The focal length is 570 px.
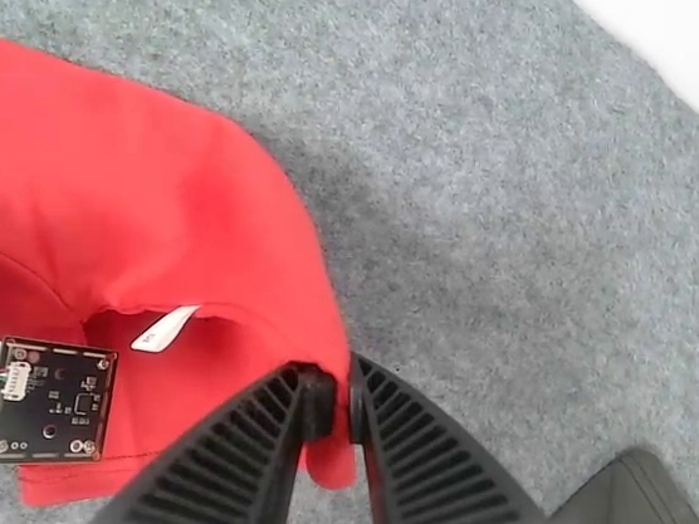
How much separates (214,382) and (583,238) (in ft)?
0.793

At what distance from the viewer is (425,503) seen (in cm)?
8.6

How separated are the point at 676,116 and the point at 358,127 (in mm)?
223

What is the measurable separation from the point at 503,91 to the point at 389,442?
0.958 ft

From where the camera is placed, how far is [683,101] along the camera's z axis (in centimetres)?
37.8

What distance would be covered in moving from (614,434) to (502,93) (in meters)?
0.222

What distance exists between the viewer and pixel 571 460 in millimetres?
338

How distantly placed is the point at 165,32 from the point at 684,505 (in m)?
0.408

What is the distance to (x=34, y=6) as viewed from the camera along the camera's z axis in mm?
284

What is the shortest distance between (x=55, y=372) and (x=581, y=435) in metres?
0.293

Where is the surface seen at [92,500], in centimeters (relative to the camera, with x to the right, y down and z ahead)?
(-11.7, 10.9, 26.2)

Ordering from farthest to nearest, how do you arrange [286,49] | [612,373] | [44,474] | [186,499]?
[612,373] → [286,49] → [44,474] → [186,499]

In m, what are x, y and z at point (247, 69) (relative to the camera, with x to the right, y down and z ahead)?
(-0.054, -0.102, 0.307)

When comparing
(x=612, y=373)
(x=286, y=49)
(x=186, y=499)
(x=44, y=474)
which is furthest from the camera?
(x=612, y=373)

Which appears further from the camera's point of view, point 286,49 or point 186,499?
point 286,49

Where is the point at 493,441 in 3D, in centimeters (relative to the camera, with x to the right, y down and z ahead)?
(8.4, 10.5, 32.6)

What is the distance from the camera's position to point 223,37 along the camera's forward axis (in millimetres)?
305

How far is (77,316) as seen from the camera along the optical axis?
22.7 centimetres

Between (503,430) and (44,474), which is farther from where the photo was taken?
(503,430)

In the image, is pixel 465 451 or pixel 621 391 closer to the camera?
pixel 465 451

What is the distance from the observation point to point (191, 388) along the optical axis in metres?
0.241

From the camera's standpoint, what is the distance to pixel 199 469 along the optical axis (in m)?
0.090

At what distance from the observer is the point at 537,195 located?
0.344 meters
